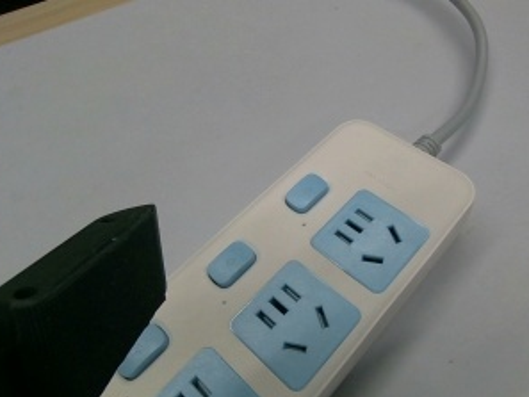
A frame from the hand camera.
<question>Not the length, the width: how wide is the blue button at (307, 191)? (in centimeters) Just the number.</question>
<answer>1.2</answer>
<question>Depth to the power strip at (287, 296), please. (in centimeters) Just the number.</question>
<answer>13.7</answer>
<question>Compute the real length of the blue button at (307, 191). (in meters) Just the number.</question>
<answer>0.017</answer>
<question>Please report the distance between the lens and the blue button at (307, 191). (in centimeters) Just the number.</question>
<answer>15.8</answer>
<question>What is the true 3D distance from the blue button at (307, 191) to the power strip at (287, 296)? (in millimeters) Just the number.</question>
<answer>44</answer>
